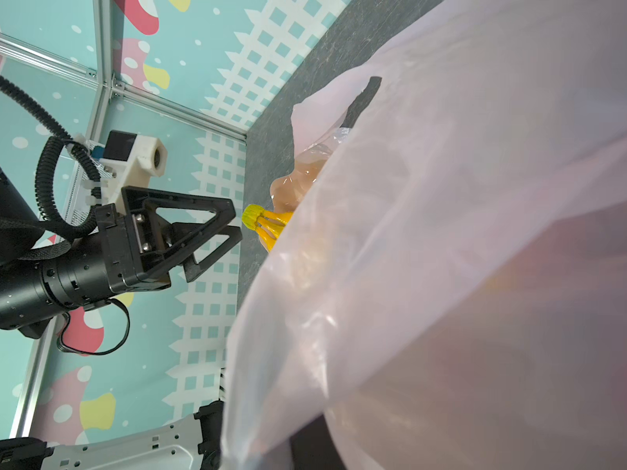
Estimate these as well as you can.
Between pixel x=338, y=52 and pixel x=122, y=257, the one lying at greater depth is pixel x=338, y=52.
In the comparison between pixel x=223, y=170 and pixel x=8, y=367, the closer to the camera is pixel x=8, y=367.
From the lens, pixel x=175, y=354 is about 697 millimetres away.
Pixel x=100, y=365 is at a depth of 598 millimetres.
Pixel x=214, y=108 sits 824 millimetres from the camera.
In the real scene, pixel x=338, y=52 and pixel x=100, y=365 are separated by 843 millimetres, point to point.
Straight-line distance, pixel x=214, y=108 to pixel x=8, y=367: 783 millimetres.
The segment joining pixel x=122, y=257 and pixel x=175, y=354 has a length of 630 millimetres.
